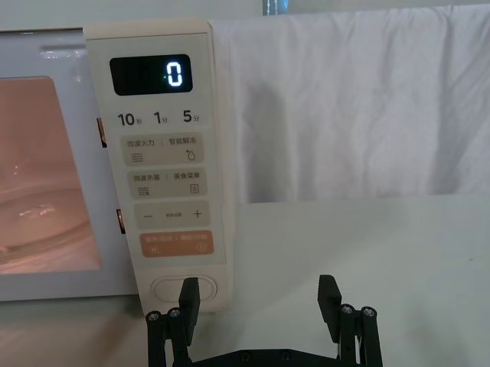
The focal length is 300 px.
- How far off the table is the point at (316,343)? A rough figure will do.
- Approx. 0 mm.
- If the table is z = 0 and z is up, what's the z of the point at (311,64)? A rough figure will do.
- Approx. 215 mm.
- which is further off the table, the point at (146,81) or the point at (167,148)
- The point at (146,81).
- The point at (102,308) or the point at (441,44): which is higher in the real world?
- The point at (441,44).
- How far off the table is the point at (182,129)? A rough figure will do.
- Approx. 181 mm.
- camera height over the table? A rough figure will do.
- Approx. 225 mm.
